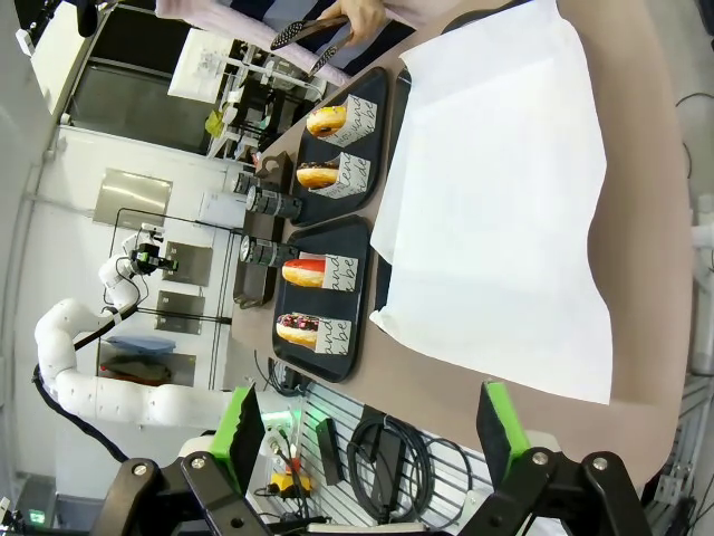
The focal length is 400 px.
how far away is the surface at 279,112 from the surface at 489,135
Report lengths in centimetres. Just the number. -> 235.7
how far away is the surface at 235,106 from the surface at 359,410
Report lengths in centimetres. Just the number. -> 213.2
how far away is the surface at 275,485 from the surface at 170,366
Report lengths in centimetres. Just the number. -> 334.1
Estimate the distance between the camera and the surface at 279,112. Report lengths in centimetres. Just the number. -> 248.2
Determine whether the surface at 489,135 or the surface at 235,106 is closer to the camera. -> surface at 489,135
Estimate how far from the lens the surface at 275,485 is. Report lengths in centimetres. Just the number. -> 95.0
